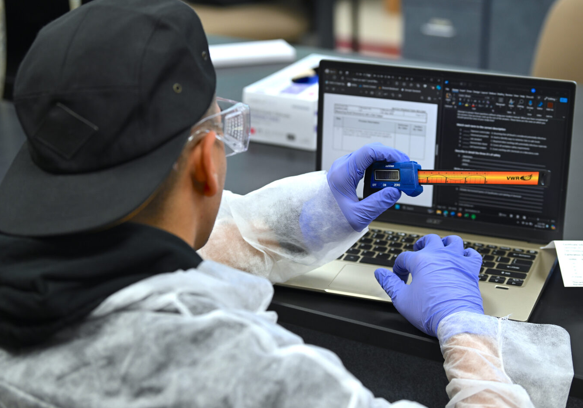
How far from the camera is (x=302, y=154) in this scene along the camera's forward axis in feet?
4.65

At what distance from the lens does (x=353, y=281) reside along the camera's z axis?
3.13 feet

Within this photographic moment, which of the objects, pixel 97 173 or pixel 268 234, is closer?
pixel 97 173

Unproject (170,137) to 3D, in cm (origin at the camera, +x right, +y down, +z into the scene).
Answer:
(-12, -6, 62)

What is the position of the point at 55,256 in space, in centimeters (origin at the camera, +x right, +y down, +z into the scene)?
(-22, 5, 58)

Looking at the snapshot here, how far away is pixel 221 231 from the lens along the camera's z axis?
1.01 metres

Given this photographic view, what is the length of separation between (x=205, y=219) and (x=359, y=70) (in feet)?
1.65

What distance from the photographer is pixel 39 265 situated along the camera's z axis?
571 mm

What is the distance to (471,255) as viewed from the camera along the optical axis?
36.3 inches

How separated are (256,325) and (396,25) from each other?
14.6 ft

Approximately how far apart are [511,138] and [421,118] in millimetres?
149

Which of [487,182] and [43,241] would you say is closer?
[43,241]

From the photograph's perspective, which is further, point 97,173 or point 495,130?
point 495,130

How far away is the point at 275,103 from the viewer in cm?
142

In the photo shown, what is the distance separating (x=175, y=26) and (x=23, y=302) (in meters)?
0.30

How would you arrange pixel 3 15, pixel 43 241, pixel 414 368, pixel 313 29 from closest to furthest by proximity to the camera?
pixel 43 241
pixel 414 368
pixel 3 15
pixel 313 29

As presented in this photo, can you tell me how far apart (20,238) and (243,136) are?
32cm

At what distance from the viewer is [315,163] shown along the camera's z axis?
1240 mm

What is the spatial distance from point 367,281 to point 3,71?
1.65 metres

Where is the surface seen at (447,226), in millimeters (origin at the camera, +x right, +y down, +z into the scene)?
(267, 39, 1080)

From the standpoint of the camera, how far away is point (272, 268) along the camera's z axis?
968 millimetres

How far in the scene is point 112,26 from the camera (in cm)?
61

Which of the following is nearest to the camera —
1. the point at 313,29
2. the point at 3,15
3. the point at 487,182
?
the point at 487,182
